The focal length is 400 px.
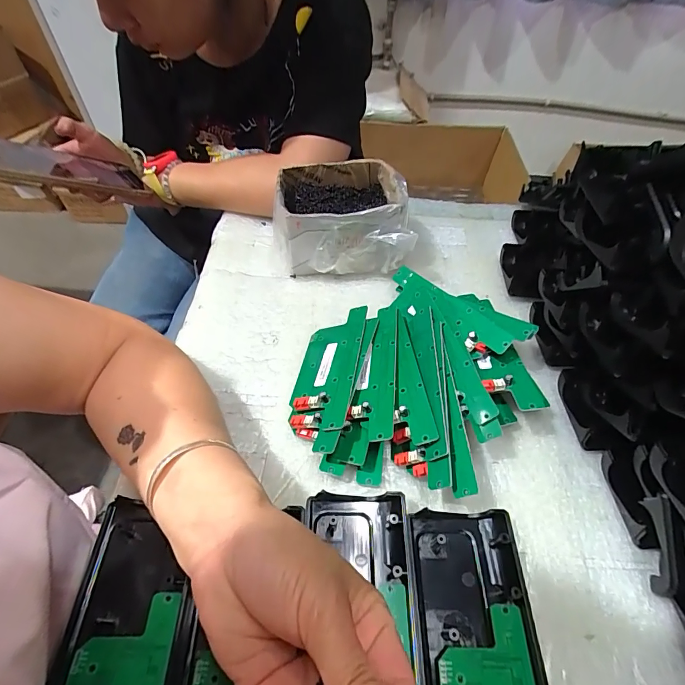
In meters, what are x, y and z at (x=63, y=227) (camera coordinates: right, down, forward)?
(-1.162, -0.479, 1.663)

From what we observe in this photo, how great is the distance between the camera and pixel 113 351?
28.5 centimetres

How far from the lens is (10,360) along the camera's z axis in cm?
22.1

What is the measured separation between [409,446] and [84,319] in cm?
24.8

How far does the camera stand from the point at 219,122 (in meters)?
0.572

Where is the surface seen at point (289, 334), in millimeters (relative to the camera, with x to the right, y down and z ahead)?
(-51, -8, 385)

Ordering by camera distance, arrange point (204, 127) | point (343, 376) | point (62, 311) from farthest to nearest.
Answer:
point (204, 127) > point (343, 376) > point (62, 311)

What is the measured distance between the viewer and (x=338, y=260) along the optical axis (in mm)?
418

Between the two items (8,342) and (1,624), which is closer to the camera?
(1,624)

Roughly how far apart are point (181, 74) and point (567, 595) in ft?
2.297

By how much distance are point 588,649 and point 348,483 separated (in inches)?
7.01

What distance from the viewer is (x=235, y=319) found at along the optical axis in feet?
1.290

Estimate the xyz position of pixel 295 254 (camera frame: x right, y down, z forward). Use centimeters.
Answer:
(-4.8, -9.0, 41.0)

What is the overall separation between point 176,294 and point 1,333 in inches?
21.98

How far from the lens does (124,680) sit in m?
0.222

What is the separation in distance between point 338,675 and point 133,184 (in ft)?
1.775

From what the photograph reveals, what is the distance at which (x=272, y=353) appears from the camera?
372mm

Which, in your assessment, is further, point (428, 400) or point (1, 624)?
point (428, 400)

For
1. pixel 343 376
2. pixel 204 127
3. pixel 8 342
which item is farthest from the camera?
pixel 204 127

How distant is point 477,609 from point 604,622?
8.1 cm

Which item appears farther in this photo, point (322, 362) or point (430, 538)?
point (322, 362)

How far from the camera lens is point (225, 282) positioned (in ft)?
1.395

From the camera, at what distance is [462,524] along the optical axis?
0.926ft
